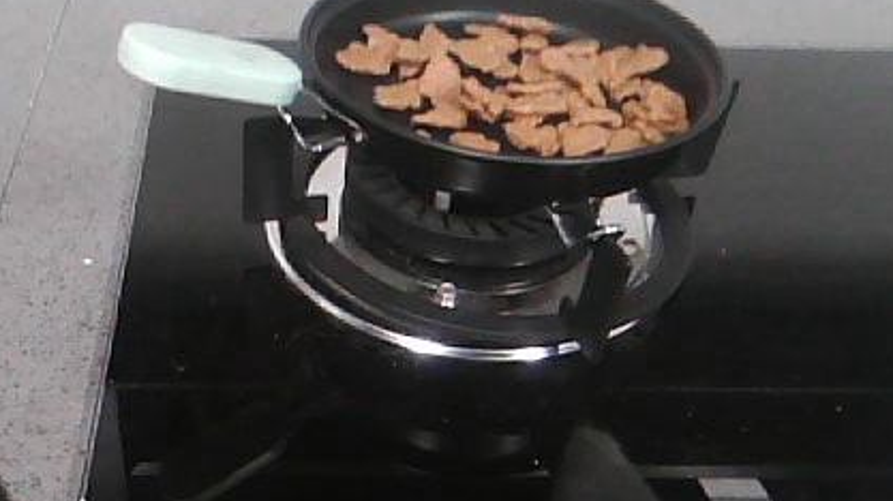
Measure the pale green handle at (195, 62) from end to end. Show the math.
True span ≈ 6.2 cm
Endpoints: (118, 47), (300, 84)
Apparent span = √((300 - 118)² + (84 - 47)²) = 186 px
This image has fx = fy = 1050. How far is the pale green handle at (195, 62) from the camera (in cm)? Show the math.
Distance from the camera = focal length · true span / apparent span = 1050 · 6.2 / 186 = 35.0 cm
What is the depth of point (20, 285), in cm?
43.4
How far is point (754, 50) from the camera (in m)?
0.598
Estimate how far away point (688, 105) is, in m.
0.405
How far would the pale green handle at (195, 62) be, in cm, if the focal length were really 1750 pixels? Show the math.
Distance from the camera = focal length · true span / apparent span = 1750 · 6.2 / 186 = 58.3 cm
